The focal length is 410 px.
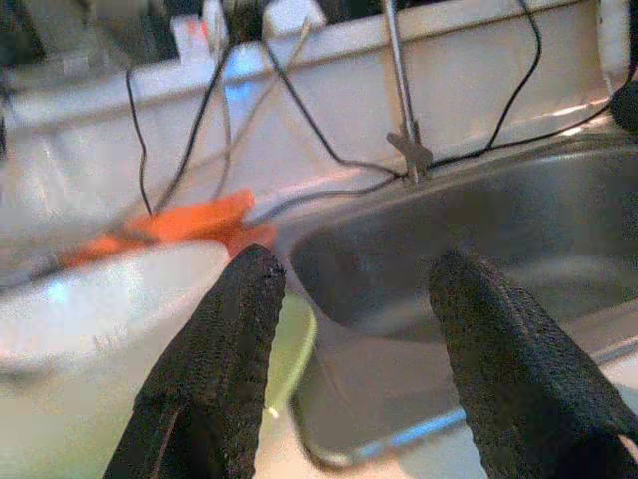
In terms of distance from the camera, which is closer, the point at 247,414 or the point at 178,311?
the point at 247,414

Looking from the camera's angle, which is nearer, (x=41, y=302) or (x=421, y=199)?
(x=41, y=302)

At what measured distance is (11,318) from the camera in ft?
0.69

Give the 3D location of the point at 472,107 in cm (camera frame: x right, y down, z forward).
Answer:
(23.4, -20.8, 62.7)

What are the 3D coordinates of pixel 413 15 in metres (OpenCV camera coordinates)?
(0.124, -0.309, 0.549)

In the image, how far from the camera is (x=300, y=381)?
0.649ft

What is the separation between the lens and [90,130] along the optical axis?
0.51 metres

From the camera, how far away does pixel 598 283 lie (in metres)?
0.53

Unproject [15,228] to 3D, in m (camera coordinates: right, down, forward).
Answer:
(-0.402, -0.015, 0.519)

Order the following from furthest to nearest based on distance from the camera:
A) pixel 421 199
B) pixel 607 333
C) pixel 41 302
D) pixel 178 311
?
pixel 421 199, pixel 41 302, pixel 607 333, pixel 178 311

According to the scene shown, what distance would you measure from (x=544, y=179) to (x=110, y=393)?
581 millimetres

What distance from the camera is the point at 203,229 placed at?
13.97 inches

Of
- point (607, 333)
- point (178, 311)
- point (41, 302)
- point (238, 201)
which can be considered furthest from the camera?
point (238, 201)

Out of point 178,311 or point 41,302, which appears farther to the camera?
point 41,302

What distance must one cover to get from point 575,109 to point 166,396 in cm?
78.5

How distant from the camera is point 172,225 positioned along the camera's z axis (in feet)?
1.53

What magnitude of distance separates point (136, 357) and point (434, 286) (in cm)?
10.2

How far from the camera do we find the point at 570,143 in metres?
0.58

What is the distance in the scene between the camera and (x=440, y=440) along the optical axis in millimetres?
144

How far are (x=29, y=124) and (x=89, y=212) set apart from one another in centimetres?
12.4

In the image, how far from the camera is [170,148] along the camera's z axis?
0.53 m

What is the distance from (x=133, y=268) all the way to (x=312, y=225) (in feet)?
0.96

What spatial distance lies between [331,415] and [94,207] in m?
0.49
